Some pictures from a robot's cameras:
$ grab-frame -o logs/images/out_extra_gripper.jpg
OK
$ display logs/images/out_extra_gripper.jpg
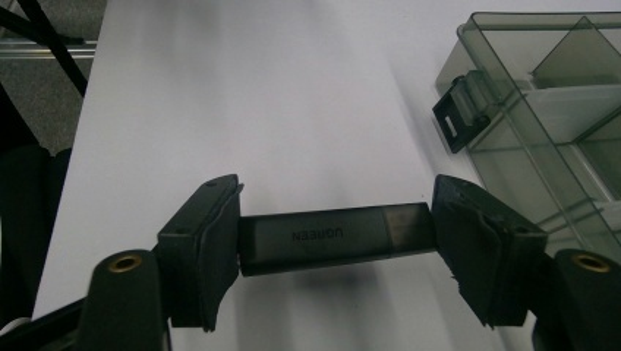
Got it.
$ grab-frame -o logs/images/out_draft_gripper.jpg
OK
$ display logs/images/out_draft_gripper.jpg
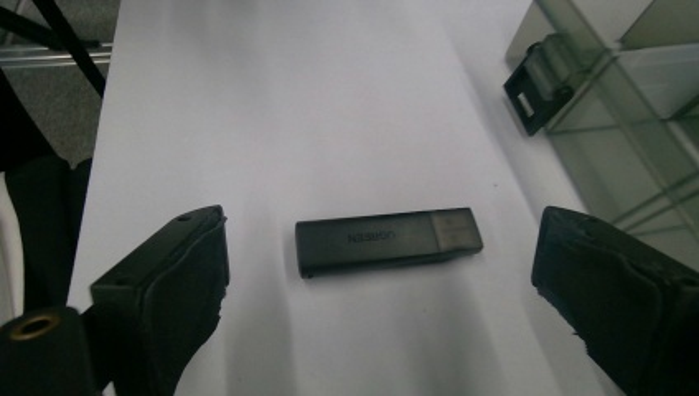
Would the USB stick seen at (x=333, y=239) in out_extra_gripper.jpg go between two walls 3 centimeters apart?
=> yes
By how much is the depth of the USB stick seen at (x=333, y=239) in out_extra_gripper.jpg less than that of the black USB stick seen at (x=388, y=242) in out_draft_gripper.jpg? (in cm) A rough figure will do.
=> 3 centimeters
